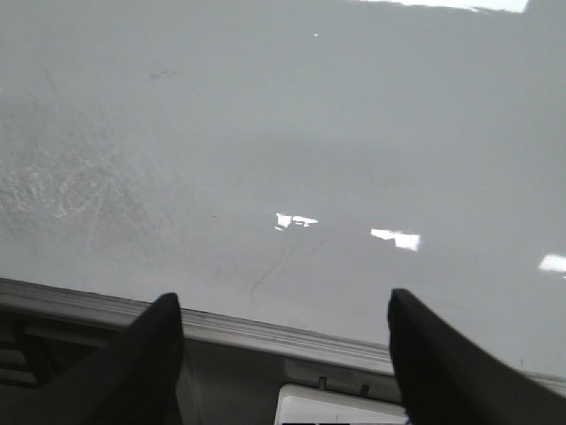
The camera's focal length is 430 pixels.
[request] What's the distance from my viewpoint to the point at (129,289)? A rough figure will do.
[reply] ~31 cm
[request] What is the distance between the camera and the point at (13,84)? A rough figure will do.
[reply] ~32 cm
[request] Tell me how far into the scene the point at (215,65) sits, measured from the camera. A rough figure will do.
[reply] ~30 cm
